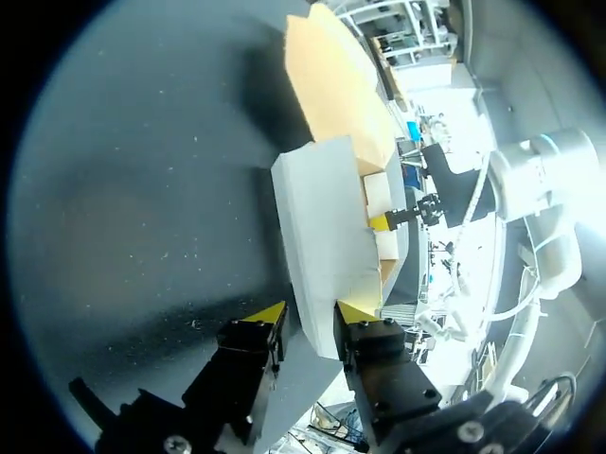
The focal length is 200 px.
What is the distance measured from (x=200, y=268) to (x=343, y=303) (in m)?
0.083

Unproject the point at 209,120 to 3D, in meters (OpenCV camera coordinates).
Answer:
(-0.063, -0.070, 0.096)

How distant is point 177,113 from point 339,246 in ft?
0.403

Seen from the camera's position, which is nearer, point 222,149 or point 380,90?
point 222,149

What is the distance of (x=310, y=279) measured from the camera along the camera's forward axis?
12.1cm

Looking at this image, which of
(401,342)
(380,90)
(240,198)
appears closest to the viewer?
(401,342)

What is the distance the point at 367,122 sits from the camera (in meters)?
0.190

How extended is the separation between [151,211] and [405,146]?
4.425 metres

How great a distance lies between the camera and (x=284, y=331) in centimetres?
9.7

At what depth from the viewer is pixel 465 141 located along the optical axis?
3050 mm

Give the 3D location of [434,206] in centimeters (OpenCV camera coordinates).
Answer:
(15.9, -3.6, 22.3)

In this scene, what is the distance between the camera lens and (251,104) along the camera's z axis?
12.2 centimetres

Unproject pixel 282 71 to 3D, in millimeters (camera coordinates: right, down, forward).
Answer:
(-30, -164, 149)

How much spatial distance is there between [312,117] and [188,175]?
84mm

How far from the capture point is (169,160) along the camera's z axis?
0.078 meters

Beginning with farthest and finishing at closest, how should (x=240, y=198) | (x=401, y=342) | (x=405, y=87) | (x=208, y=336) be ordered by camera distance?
1. (x=405, y=87)
2. (x=240, y=198)
3. (x=208, y=336)
4. (x=401, y=342)

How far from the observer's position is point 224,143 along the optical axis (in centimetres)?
10.7

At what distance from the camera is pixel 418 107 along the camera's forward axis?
3.299m

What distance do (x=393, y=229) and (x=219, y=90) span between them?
0.268 meters

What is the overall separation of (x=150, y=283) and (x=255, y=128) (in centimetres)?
12.1

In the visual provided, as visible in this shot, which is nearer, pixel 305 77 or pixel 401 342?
pixel 401 342

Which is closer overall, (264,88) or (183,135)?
(183,135)

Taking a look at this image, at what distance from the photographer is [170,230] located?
0.266 feet
